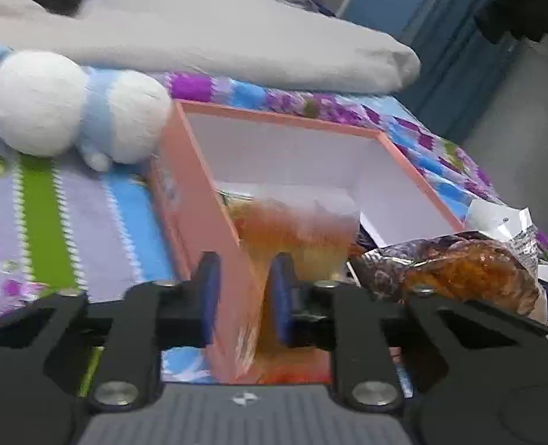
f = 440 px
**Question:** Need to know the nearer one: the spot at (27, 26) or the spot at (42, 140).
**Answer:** The spot at (42, 140).

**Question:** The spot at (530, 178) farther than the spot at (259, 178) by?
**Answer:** About 1607 mm.

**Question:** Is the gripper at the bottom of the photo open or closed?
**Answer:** It is open.

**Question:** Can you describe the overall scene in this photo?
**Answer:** An open pink box holding some brown and white items sits on colourful patterned fabric, with a shiny crinkled brown and silver package at its right. A fluffy white and pale blue object lies to the left, and a light cushioned surface runs along the back. Dark gripper parts are visible at the bottom.

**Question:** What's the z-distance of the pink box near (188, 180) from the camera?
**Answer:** About 423 mm.

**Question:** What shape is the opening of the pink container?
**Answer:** The opening is roughly rectangular.

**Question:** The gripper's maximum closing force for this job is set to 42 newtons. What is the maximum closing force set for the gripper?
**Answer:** 42 newtons

